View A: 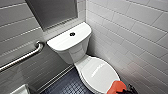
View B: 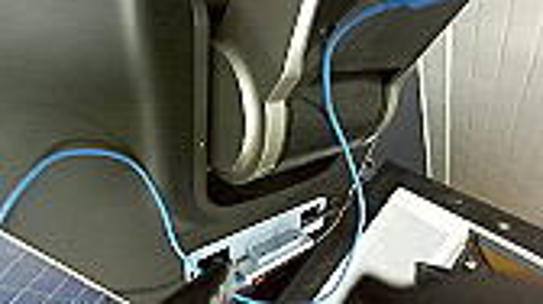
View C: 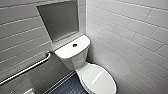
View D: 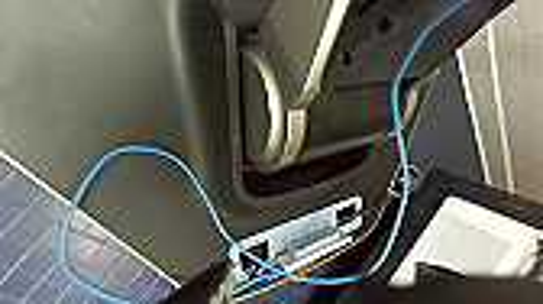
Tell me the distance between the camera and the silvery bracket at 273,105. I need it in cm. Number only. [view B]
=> 19.6
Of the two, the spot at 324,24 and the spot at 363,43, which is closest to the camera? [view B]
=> spot at 324,24
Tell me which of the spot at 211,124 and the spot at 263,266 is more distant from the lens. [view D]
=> spot at 263,266
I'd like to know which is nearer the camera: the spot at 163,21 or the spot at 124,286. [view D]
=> spot at 163,21
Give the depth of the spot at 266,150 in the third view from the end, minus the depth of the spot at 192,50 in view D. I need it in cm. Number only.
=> -5.4
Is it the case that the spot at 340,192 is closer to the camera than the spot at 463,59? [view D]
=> Yes.
